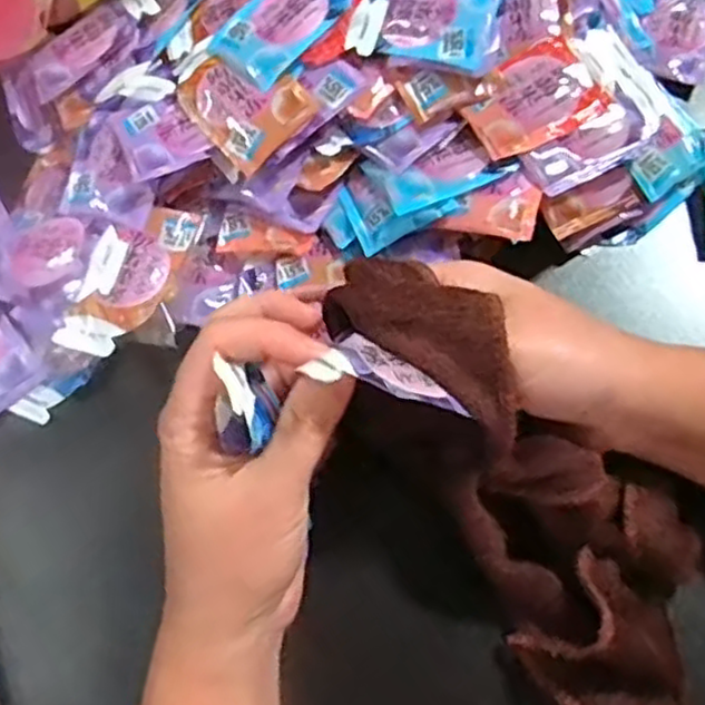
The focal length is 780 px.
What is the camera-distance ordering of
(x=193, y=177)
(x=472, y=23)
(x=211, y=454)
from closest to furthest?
(x=211, y=454), (x=472, y=23), (x=193, y=177)

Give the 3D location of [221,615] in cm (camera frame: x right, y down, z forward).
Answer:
(-4.4, 8.5, 27.6)

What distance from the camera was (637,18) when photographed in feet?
1.32

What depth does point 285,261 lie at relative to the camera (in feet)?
1.18

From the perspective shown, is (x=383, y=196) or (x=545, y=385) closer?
(x=545, y=385)

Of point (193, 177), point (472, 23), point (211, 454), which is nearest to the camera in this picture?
point (211, 454)

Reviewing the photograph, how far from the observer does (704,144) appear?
0.37 metres

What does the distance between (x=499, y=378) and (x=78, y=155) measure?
0.778ft

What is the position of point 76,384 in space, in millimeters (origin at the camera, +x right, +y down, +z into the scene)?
(-123, 12, 353)

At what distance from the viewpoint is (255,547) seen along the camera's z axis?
0.903 ft

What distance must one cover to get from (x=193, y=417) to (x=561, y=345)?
5.33 inches

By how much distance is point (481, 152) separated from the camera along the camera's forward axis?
34.4 cm

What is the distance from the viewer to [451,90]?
1.122 feet

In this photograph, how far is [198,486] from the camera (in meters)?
0.28

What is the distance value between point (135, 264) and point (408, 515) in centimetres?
16.3

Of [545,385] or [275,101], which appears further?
[275,101]

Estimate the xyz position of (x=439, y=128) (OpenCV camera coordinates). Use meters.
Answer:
(0.040, -0.104, 0.346)

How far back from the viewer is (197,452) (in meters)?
0.28

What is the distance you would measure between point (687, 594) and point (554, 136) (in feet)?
0.64

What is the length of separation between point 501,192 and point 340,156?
78mm

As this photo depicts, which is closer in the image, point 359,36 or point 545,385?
point 545,385

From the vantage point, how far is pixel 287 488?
275 mm

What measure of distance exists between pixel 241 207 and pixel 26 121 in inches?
5.35
